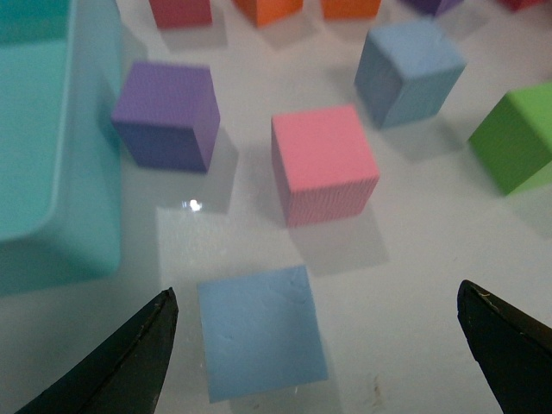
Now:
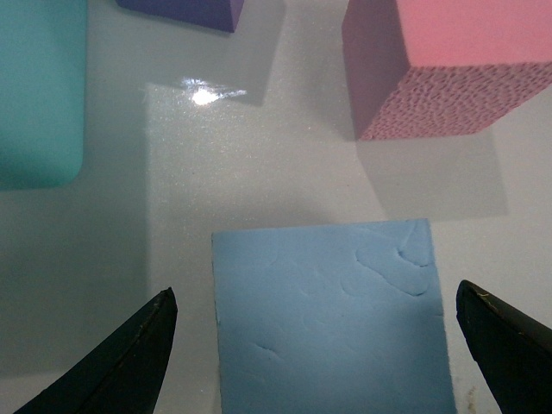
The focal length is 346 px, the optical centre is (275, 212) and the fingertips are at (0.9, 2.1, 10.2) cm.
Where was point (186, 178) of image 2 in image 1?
[183, 263]
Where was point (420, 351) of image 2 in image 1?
[304, 330]
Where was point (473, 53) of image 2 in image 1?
[322, 178]
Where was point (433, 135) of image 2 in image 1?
[332, 219]
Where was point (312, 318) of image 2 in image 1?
[248, 319]
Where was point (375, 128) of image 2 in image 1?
[293, 220]
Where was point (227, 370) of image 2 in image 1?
[208, 349]
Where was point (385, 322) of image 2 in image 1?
[285, 317]
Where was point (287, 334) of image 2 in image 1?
[236, 328]
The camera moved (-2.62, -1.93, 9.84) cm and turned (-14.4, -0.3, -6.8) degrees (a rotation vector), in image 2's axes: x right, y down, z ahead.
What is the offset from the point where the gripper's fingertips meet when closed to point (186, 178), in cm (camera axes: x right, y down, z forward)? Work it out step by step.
Same point in image 1: (183, 263)
Lens distortion: small
With the camera's turn undone = (183, 263) rotated by (14.4, 0.3, 6.8) degrees = (185, 165)
Parallax in y = 165 - 178 = -13 px
Pixels from centre = 165 - 212 = -47 px
Depth = (focal length * move down - pixels from centre * move ahead) / parallax = (346 * (-1.93) - (-47) * 9.84) / (-13) = (-667.78 - (-462.48)) / (-13) = -205.3 / (-13) = 15.8 cm
Right of the camera = (x - centre x) * depth / focal length = (186 - 275) * 15.8 / 346 = -4.1 cm
Down from the camera = (y - centre y) * depth / focal length = (178 - 212) * 15.8 / 346 = -1.6 cm
From the fingertips = (right, down, depth) - fingertips = (-4.1, -1.6, 15.8) - (0.9, 2.1, 10.2) = (-5.0, -3.7, 5.6) cm
Between the fingers? no
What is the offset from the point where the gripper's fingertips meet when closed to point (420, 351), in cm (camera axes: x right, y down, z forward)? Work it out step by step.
Same point in image 1: (304, 330)
Lens distortion: small
With the camera's turn undone = (304, 330) rotated by (14.4, 0.3, 6.8) degrees = (296, 242)
Parallax in x = 296 - 420 = -124 px
Pixels from centre = 296 - 275 = 21 px
Depth = (focal length * move right - pixels from centre * move ahead) / parallax = (346 * (-2.62) - 21 * 9.84) / (-124) = (-906.52 - 206.64) / (-124) = -1113.16 / (-124) = 9.0 cm
Right of the camera = (x - centre x) * depth / focal length = (420 - 275) * 9.0 / 346 = 3.8 cm
Down from the camera = (y - centre y) * depth / focal length = (351 - 212) * 9.0 / 346 = 3.6 cm
From the fingertips = (right, down, depth) - fingertips = (3.8, 3.6, 9.0) - (0.9, 2.1, 10.2) = (2.9, 1.5, -1.2) cm
Between the fingers? maybe
